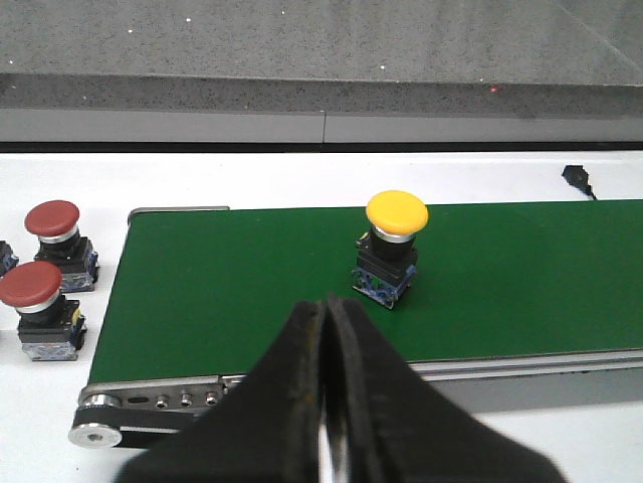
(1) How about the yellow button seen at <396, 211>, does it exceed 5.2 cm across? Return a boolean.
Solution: False
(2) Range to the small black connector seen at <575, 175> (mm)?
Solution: Around 578 mm
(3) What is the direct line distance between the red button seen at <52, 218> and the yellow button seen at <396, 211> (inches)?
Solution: Around 10 in
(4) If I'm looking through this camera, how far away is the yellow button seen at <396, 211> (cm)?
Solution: Around 30 cm
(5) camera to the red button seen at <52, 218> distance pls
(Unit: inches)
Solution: Around 15 in
